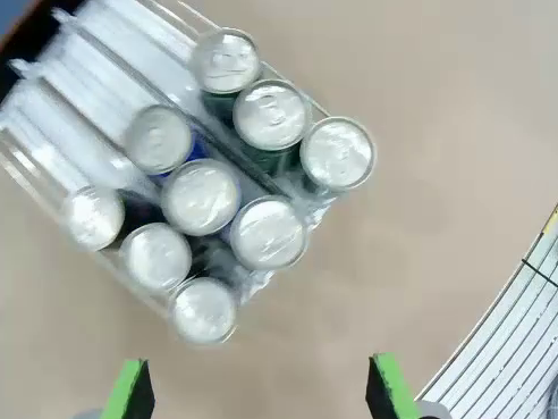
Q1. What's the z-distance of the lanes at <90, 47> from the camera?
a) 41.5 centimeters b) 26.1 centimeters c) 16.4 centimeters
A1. a

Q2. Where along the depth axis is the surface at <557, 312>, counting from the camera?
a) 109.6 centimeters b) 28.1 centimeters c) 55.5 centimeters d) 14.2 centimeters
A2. c

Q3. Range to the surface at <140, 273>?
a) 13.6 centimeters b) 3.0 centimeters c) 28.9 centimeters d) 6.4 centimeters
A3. c

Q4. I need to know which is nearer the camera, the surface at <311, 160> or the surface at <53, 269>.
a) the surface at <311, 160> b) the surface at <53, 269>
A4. a

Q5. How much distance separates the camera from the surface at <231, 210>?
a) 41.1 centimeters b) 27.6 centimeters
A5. b

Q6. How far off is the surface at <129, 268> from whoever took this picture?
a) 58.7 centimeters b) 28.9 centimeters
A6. b

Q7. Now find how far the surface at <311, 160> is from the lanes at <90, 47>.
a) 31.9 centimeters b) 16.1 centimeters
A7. a

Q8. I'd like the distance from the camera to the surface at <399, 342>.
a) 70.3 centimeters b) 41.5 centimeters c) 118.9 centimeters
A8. b

